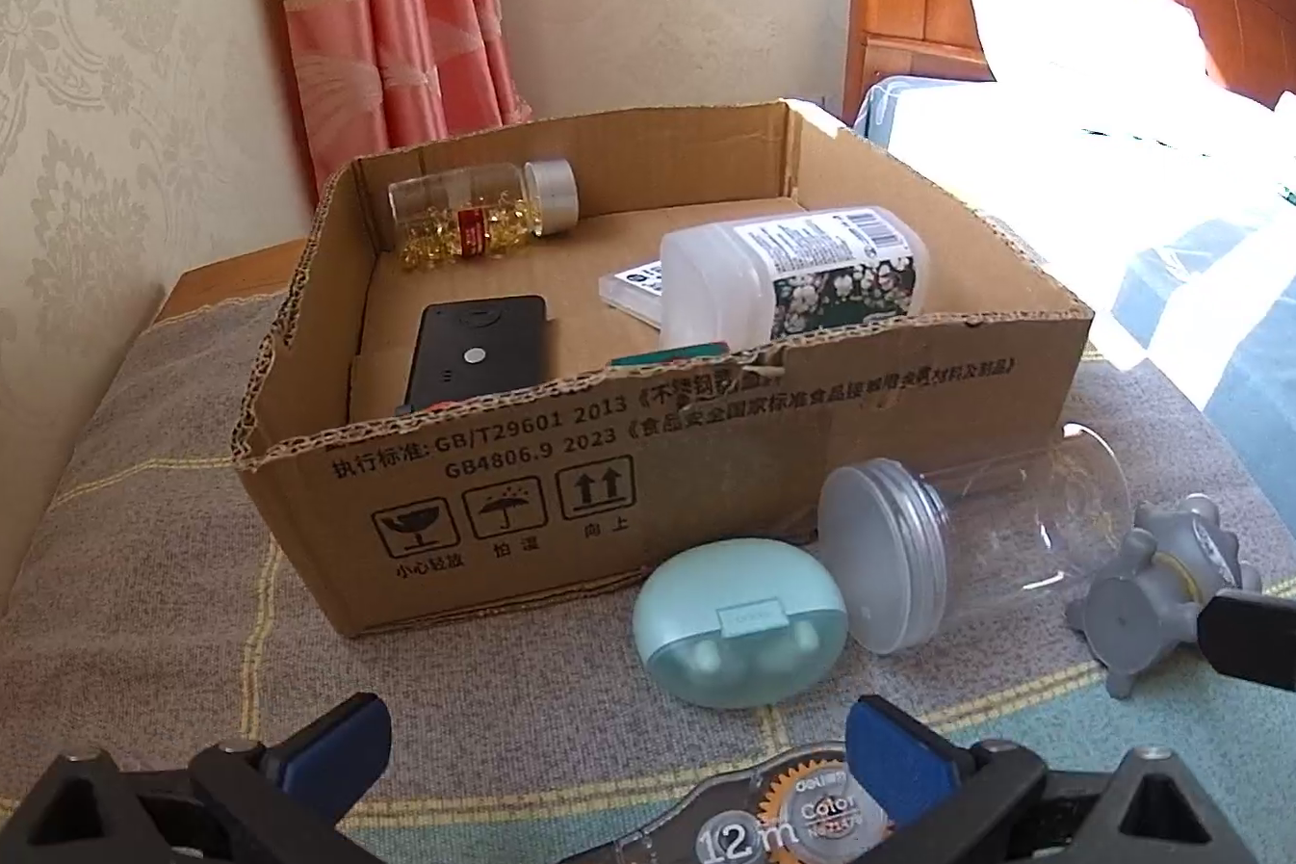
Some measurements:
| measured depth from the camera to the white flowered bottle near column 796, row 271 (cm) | 20 |
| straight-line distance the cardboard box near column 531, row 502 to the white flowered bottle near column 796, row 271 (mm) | 103 |
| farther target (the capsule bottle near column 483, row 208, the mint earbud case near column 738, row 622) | capsule bottle |
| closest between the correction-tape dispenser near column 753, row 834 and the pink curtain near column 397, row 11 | correction-tape dispenser |
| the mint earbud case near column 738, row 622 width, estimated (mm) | 58 |
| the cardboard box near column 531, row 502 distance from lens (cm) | 18 |
